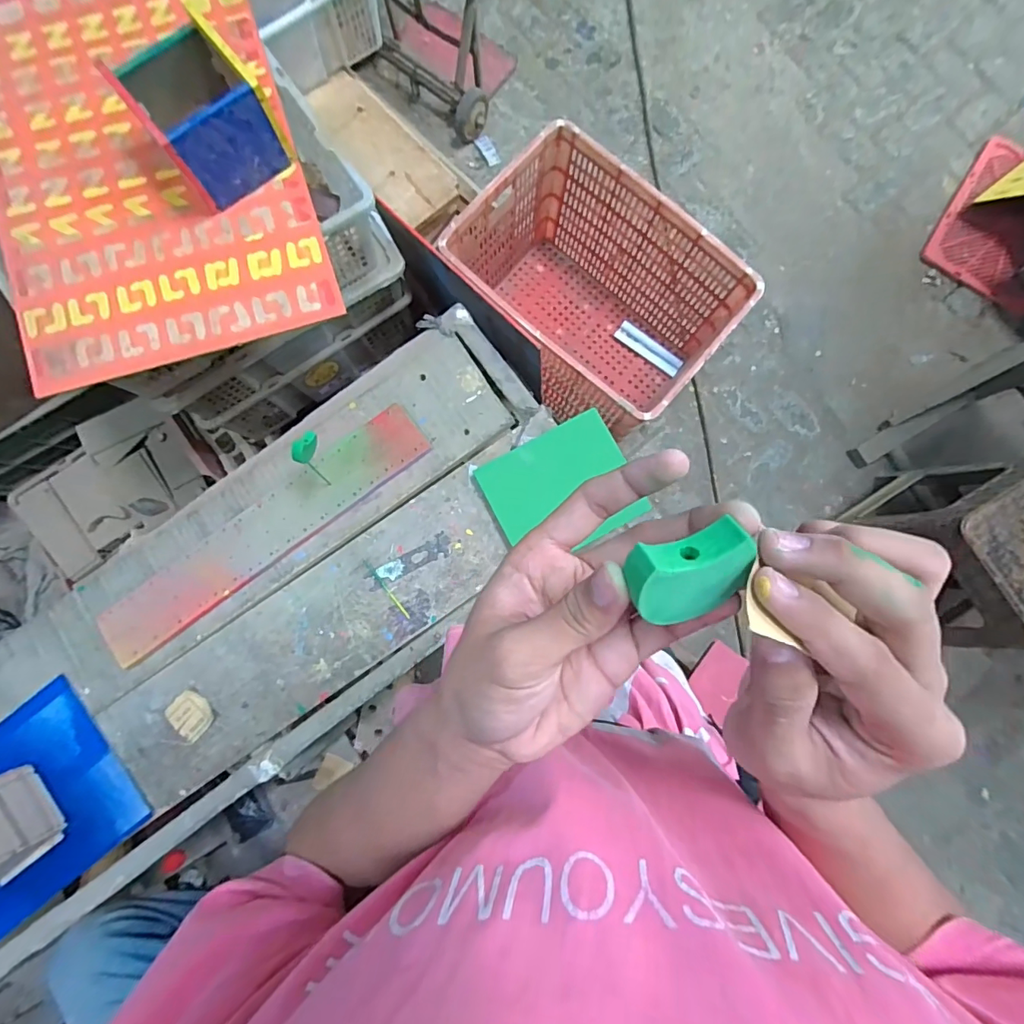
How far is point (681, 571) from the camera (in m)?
0.154
